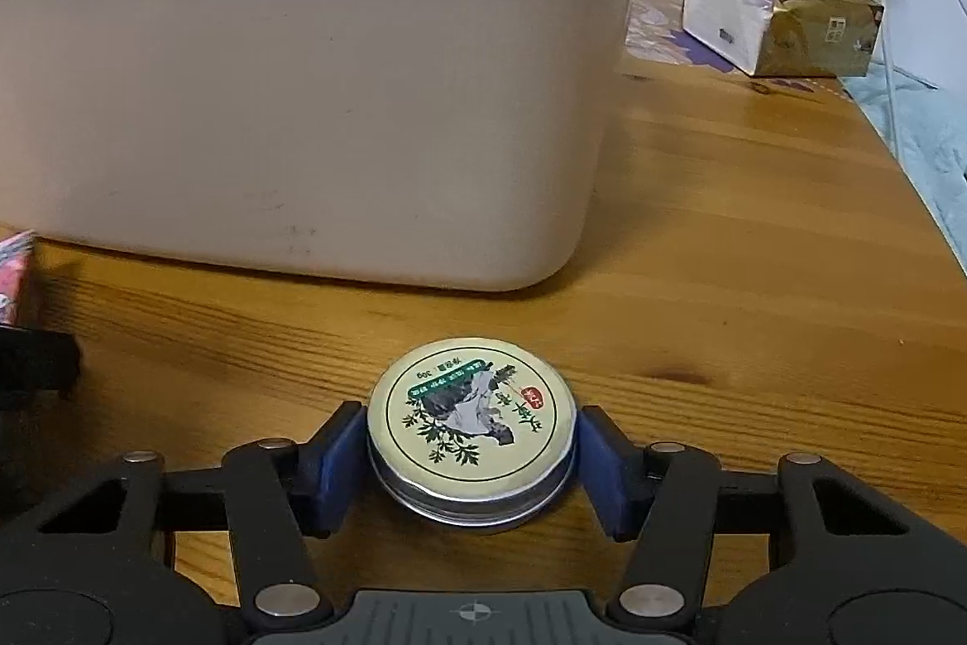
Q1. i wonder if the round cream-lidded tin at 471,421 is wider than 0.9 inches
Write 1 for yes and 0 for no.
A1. 1

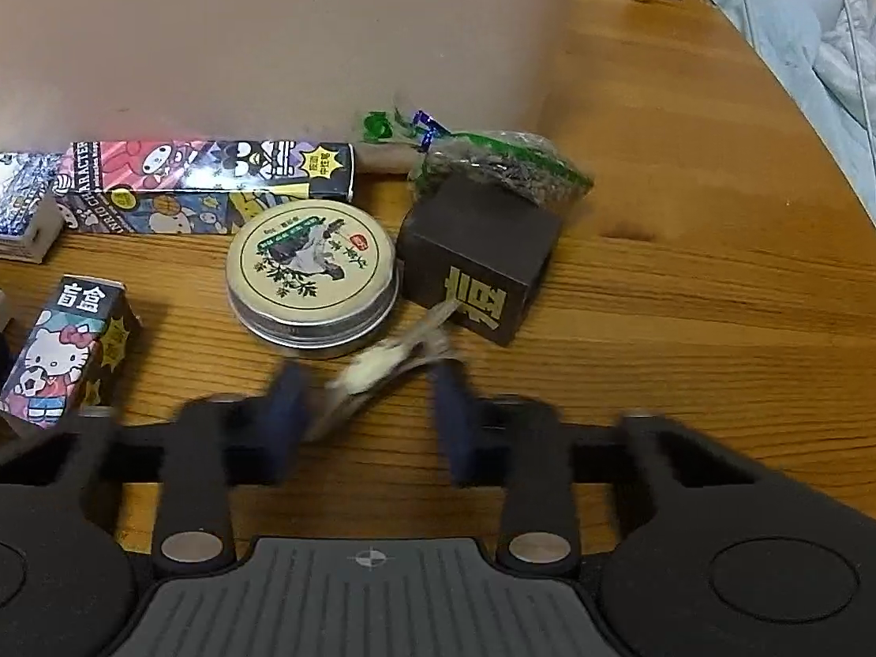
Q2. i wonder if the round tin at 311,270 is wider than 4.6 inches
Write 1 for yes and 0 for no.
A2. 0

